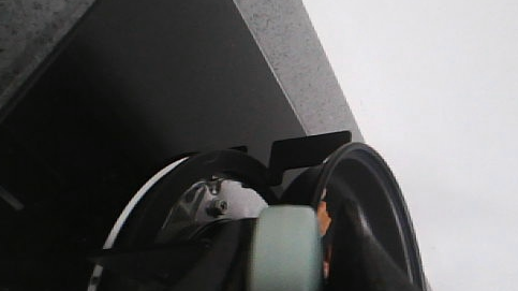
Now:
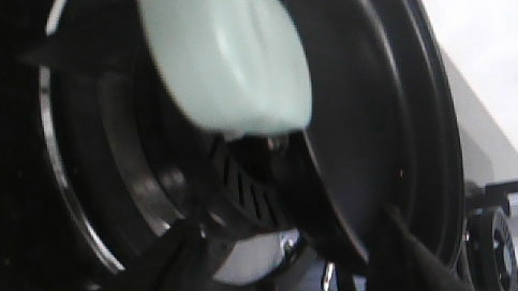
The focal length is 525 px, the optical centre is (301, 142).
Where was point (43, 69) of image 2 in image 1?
[98, 266]
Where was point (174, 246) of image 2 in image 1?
on the gripper
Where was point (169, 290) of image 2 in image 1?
on the gripper
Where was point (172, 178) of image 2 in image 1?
out of view
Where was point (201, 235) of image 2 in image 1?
on the gripper
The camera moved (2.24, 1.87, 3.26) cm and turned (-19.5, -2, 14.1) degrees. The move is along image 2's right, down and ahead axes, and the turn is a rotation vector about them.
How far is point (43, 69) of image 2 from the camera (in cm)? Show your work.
In image 1: (98, 266)
Lens distortion: small
Corrected for the turn = (98, 266) rotated by (19.5, 2, -14.1) degrees = (139, 128)
Shift in x = 139 - 43 = 96 px
Pixels from centre = 139 - 301 = -162 px
Depth = (focal length * move right - pixels from centre * move ahead) / shift = (525 * 2.24 - (-162) * 3.26) / 96 = (1176 - (-528.12)) / 96 = 1704.12 / 96 = 17.8 cm
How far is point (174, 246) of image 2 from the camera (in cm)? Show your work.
In image 1: it moves with the camera, so can't triangulate
Estimated depth ≈ 10.1 cm
